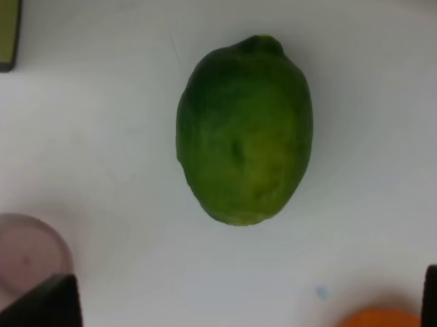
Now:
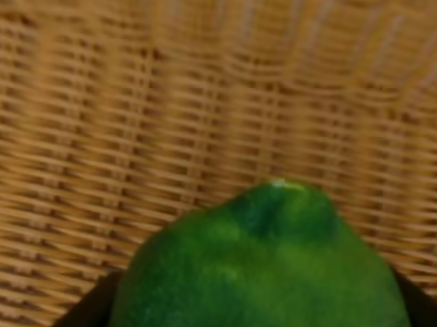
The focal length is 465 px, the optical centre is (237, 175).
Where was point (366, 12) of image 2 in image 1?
out of view
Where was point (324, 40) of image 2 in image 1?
out of view
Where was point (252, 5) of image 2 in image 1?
out of view
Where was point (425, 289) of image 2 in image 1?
on the gripper
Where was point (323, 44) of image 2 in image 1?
out of view
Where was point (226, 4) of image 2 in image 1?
out of view
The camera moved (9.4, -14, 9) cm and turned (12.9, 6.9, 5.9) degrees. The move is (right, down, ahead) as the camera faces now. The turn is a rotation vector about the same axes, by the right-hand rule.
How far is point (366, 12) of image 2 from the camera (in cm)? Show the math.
Same point in image 1: out of view, so can't triangulate
Depth ~ 19.8 cm
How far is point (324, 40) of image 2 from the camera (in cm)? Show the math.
Same point in image 1: out of view, so can't triangulate
Depth ~ 21.1 cm
